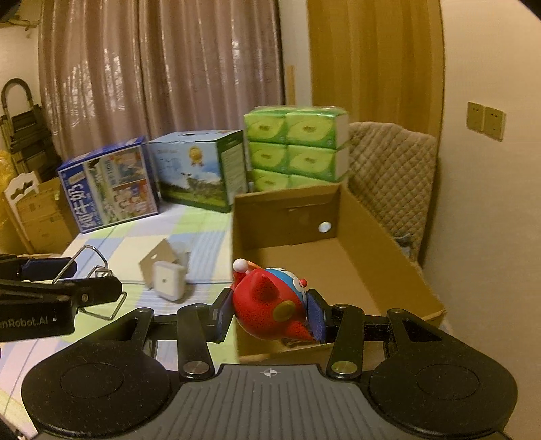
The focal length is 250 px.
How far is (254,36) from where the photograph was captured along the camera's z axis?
117.4 centimetres

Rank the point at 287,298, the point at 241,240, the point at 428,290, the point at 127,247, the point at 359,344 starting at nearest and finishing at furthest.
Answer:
the point at 359,344, the point at 287,298, the point at 428,290, the point at 241,240, the point at 127,247

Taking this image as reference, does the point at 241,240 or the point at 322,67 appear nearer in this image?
the point at 241,240

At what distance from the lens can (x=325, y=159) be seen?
1.846 ft

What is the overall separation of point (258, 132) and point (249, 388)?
65.5cm

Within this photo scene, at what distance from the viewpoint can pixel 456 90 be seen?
573mm

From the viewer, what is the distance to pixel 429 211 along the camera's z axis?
34.87 inches

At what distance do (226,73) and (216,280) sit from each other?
133.6cm

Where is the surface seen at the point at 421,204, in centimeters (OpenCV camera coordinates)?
(53.9, -10.5, 78.9)

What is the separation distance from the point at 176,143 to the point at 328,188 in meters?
0.415

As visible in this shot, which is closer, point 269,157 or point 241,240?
point 241,240

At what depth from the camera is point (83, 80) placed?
114.1 centimetres

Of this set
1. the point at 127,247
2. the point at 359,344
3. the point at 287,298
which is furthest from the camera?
the point at 127,247

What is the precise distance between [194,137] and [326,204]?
39.2 centimetres

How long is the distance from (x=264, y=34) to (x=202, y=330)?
5.360 feet

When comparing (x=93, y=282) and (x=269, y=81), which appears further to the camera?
(x=269, y=81)

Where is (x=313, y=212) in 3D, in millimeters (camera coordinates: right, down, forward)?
(85, -42, 498)

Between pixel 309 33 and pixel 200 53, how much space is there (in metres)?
0.969

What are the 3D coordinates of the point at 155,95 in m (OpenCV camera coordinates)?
(-0.705, -0.840, 1.254)

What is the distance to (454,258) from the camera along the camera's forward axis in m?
0.739

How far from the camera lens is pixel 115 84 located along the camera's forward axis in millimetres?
1224

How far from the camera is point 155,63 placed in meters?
1.166

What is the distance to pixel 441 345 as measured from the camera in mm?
58
